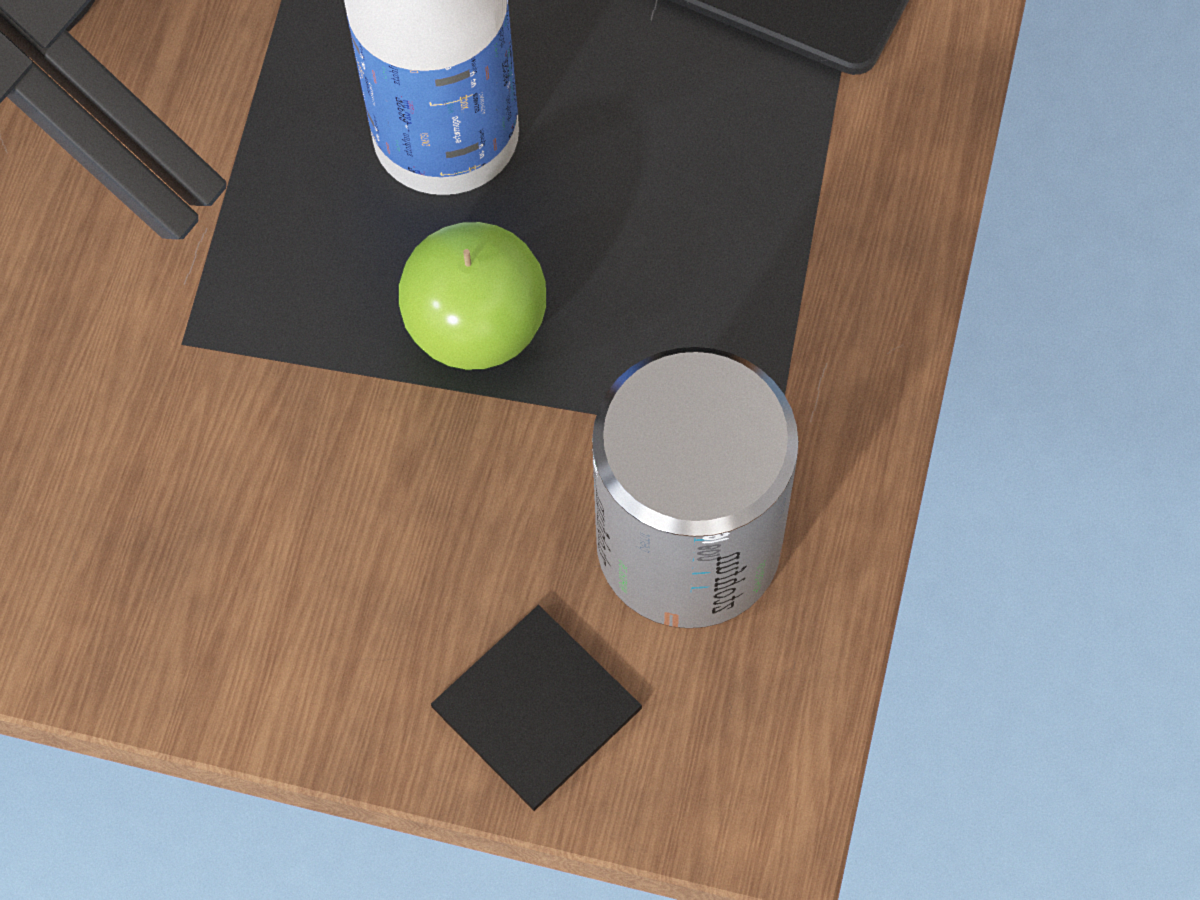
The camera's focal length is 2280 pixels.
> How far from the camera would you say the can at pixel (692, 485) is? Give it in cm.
Roughly 81 cm.
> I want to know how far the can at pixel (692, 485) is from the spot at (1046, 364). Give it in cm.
Roughly 85 cm.
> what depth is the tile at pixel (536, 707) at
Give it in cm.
Roughly 89 cm.
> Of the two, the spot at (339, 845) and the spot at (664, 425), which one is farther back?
The spot at (339, 845).
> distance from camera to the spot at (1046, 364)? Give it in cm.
Roughly 161 cm.
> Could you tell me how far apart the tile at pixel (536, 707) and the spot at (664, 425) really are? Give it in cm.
Roughly 14 cm.
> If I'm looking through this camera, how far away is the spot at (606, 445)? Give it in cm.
Roughly 82 cm.
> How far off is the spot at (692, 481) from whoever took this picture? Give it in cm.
Roughly 81 cm.
